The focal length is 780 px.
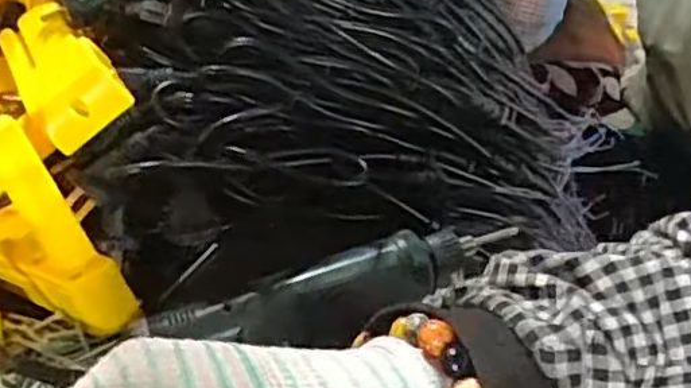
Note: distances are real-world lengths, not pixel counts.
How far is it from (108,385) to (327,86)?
1.047 ft

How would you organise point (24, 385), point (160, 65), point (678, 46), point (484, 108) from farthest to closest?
point (678, 46) > point (484, 108) > point (160, 65) > point (24, 385)

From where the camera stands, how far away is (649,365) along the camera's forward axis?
0.29 metres

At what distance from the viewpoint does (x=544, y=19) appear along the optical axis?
144.0cm

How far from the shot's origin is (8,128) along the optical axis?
40.1cm

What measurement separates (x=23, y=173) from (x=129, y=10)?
0.524ft

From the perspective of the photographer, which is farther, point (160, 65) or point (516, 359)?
point (160, 65)

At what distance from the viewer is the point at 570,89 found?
1.36m

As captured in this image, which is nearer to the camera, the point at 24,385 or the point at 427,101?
the point at 24,385

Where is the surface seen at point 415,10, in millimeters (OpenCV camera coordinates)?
(53, -139, 581)

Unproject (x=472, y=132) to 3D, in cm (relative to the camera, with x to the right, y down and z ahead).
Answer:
(9.1, -4.4, 55.1)

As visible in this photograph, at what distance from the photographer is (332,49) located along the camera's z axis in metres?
0.51

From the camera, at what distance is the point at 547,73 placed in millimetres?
1385

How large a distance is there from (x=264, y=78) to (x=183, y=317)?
0.15 m

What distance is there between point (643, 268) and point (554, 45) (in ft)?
3.85

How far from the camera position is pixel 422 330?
0.25 m

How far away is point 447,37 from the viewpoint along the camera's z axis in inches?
23.48

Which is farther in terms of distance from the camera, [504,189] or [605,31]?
[605,31]

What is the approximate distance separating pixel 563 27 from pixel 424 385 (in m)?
1.33

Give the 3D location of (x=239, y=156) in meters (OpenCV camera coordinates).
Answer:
(-0.062, -0.022, 0.457)

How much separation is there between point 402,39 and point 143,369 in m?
0.37

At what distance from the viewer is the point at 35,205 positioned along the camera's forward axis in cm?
43.3

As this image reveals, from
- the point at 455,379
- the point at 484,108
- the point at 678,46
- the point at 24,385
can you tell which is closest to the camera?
the point at 455,379
